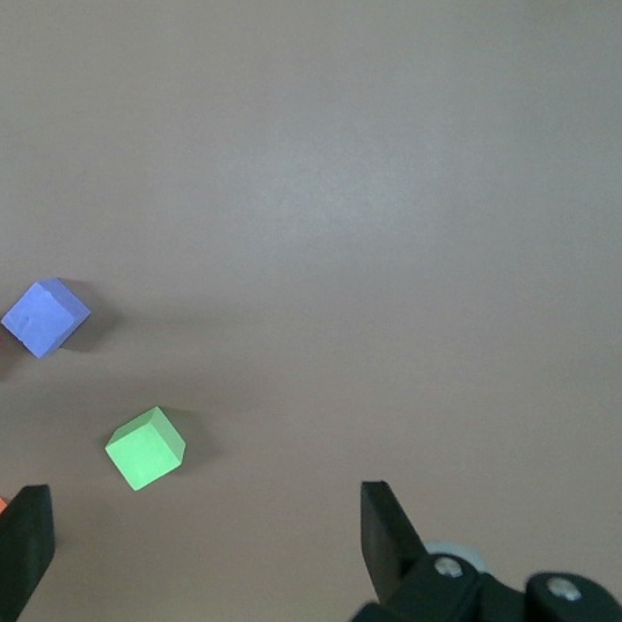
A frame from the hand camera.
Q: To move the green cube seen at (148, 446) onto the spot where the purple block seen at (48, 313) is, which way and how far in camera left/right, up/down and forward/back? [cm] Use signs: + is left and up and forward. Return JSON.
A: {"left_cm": 10.3, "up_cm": 14.4, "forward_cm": -1.5}
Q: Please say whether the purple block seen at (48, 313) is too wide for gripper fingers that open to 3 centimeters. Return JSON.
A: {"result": true}
